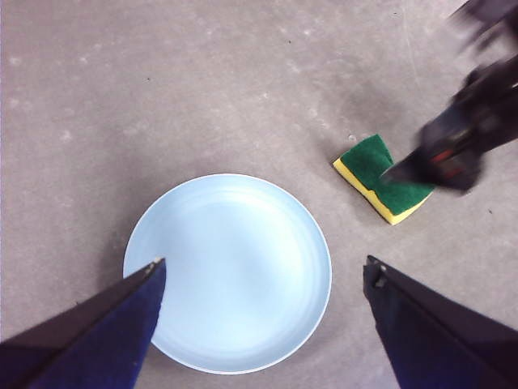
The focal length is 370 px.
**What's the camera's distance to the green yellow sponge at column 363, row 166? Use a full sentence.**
The image puts the green yellow sponge at column 363, row 166 at a depth of 0.44 metres.

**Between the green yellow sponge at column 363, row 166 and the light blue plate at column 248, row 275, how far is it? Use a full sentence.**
The straight-line distance between the light blue plate at column 248, row 275 and the green yellow sponge at column 363, row 166 is 0.19 metres.

